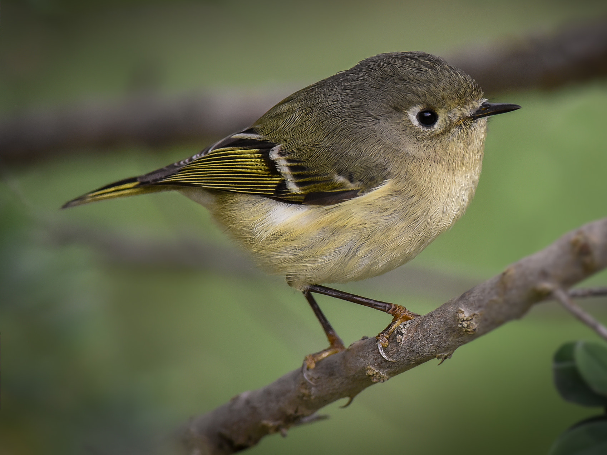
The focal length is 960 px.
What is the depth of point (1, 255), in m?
0.17
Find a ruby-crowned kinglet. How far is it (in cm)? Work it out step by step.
Position in the image: (342, 176)
Opposite edges: (64, 205), (517, 107)
Apparent span = sqrt((517 - 64)**2 + (205 - 107)**2) = 463 px
Real span ~ 9.3 cm
Depth = focal length * real span / apparent span = 960 * 9.3 / 463 = 19.3 cm
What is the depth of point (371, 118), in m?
0.20
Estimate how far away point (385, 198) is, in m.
0.18
